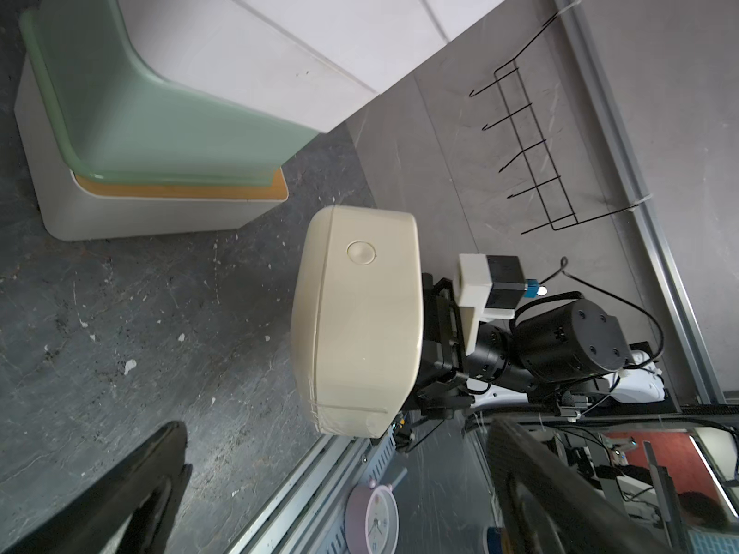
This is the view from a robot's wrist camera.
Relative to the gripper, how far over to the left or right is the clock? Measure in inches. Reply in plain English. Answer: Estimate: 1.9 in to the right.
Using the camera on the wrist, should the hand be nudged up or down to point right at the clock? Reply in plain English. Answer: It has to go down to point at the clock.
Give me the range from the camera to the clock. Measure in inches. Reply in plain English. Answer: 17.5 in or so.
